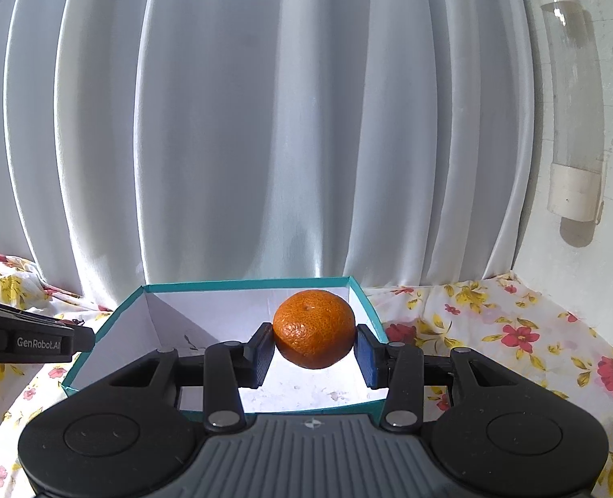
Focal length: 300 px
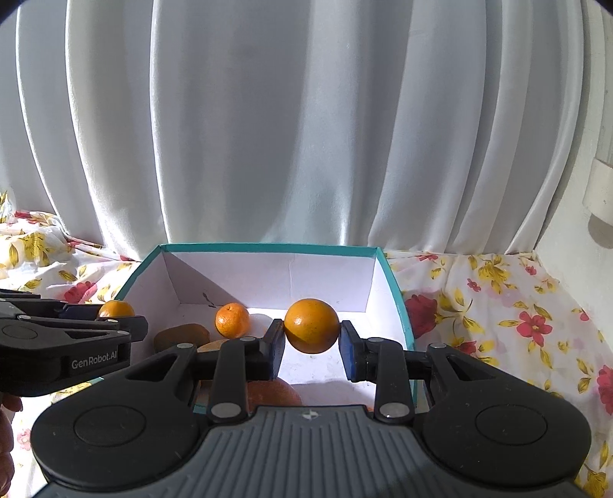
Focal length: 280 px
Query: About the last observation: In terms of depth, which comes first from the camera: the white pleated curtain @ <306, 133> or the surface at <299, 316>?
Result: the surface at <299, 316>
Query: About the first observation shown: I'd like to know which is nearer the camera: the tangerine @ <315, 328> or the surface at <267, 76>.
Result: the tangerine @ <315, 328>
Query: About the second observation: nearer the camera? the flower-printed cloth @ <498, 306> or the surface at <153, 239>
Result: the flower-printed cloth @ <498, 306>
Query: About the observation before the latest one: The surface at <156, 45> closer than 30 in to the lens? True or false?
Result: true
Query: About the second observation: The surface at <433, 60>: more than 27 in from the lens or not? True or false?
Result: false
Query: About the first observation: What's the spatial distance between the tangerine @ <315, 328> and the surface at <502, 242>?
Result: 22.8 in
